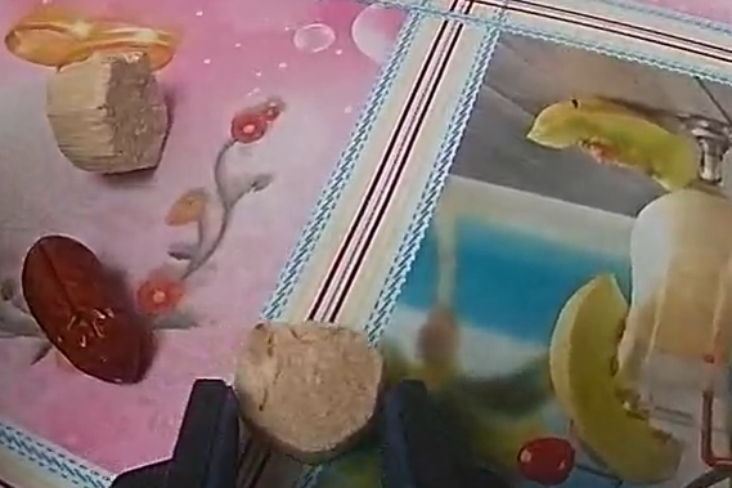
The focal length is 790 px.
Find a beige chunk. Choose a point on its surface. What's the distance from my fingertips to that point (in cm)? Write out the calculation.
Where the fingertips would meet: at (306, 419), depth ≈ 12.9 cm
Beige chunk: at (309, 384), depth ≈ 12.3 cm
Forward = object depth - fingertip depth = 12.3 - 12.9 = -0.6 cm
Right of the fingertips ≈ 0.0 cm
Down from the fingertips ≈ -0.8 cm
Distance = √(forward² + right² + down²) = √((-0.6)² + 0.0² + (-0.8)²) = 1.0 cm
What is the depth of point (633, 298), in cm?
13.6
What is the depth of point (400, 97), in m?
0.17
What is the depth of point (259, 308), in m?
0.15
